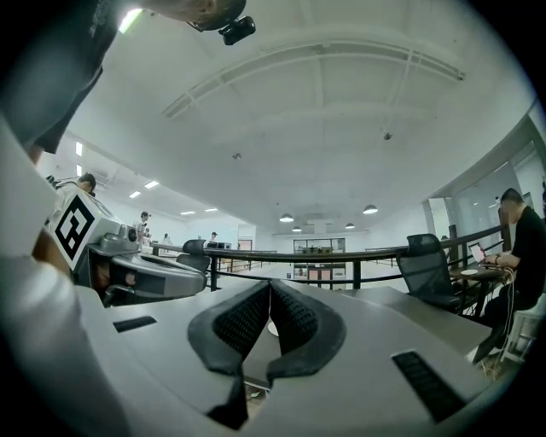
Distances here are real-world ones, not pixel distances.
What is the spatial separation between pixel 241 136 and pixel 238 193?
7.019 ft

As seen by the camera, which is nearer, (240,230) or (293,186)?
(293,186)

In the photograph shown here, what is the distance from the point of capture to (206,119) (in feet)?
7.060

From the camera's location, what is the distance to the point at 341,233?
6732 millimetres

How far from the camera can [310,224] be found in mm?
6603

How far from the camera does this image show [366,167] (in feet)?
11.311

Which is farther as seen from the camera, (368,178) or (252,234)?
(252,234)

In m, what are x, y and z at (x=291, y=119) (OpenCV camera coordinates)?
(0.397, -2.013, 2.339)

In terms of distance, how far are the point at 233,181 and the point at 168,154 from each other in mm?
2042

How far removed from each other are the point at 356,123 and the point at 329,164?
4.787 feet

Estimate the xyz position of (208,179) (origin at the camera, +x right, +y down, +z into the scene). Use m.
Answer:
(-1.921, -1.082, 3.584)

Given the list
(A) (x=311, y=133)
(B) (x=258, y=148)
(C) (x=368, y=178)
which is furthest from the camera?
(C) (x=368, y=178)

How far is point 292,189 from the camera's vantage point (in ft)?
15.820

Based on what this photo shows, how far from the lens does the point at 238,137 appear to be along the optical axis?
107.79 inches

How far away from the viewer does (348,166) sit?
3.563 m

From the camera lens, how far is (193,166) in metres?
3.068

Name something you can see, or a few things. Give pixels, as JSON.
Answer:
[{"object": "white plate", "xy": [274, 329]}]

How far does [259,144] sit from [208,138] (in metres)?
1.252
